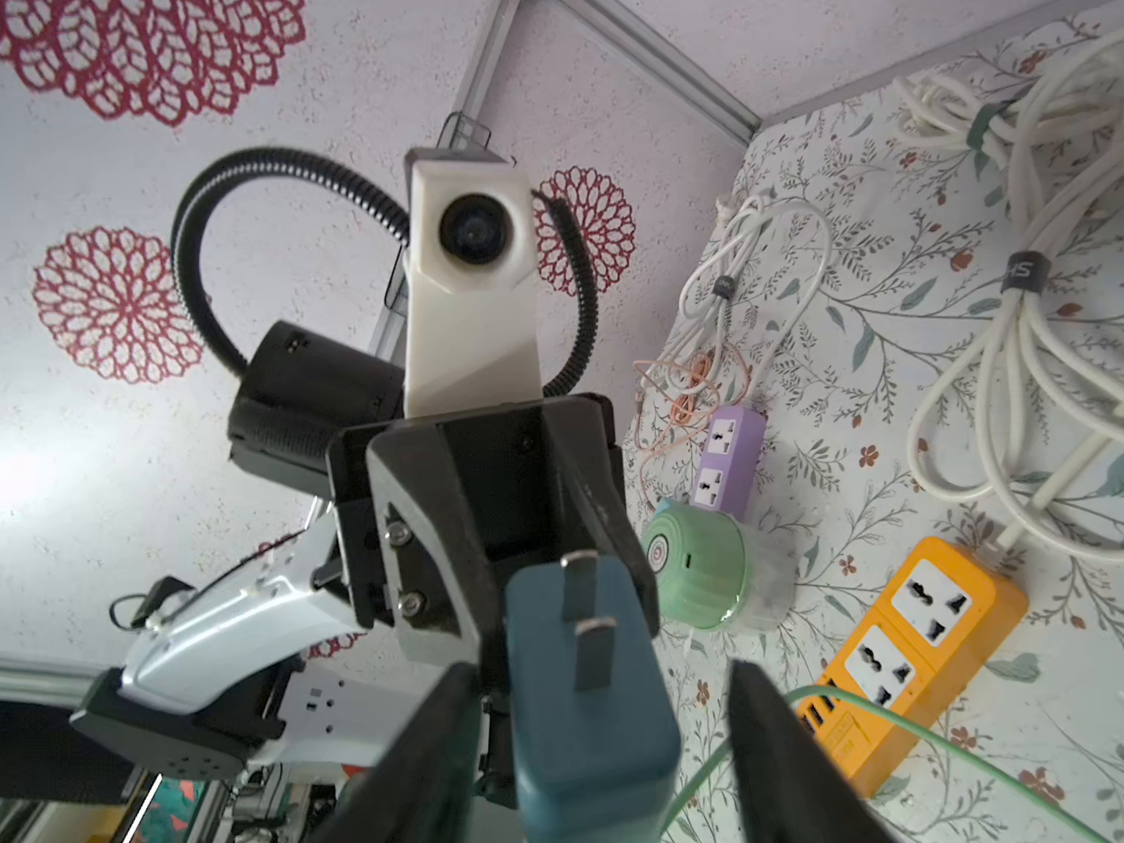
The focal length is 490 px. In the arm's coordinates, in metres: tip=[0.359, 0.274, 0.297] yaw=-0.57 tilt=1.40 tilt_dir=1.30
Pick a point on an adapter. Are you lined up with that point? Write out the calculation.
Adapter: pixel (582, 690)
Going straight down, the gripper lands at: (606, 693)
Offset right in the picture ≈ 0.012 m (as if seen from straight overhead; perspective puts the point's pixel left of the landing spot)
Offset up in the picture ≈ -0.003 m
Picture right, in the arm's axes = (cos(yaw), sin(yaw)) = (cos(-0.57), sin(-0.57)) = (0.842, -0.540)
Picture up, in the arm's axes = (-sin(yaw), cos(yaw)) = (0.540, 0.842)
Move = offset right × picture right + offset up × picture up = 0.012 × (0.842, -0.540) + (-0.003) × (0.540, 0.842) = (0.008, -0.009) m
Goal = tip + move = (0.359, 0.274) + (0.008, -0.009) = (0.367, 0.265) m
Distance to move = √(0.008² + (-0.009)²) = 0.012 m
Lined up (within 0.02 m)? 0.012 < 0.02, so yes
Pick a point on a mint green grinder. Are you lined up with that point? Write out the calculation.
Mint green grinder: pixel (689, 569)
Going straight down, the gripper lands at: (606, 693)
Offset right in the picture ≈ -0.167 m (as if seen from straight overhead; perspective puts the point's pixel right of the landing spot)
Offset up in the picture ≈ 0.144 m
Picture right, in the arm's axes = (cos(yaw), sin(yaw)) = (cos(-0.57), sin(-0.57)) = (0.842, -0.540)
Picture up, in the arm's axes = (-sin(yaw), cos(yaw)) = (0.540, 0.842)
Move = offset right × picture right + offset up × picture up = -0.167 × (0.842, -0.540) + 0.144 × (0.540, 0.842) = (-0.063, 0.211) m
Goal = tip + move = (0.359, 0.274) + (-0.063, 0.211) = (0.296, 0.485) m
Distance to move = √((-0.063)² + 0.211²) = 0.220 m
Lined up (within 0.02 m)? 0.220 ≥ 0.02, so no
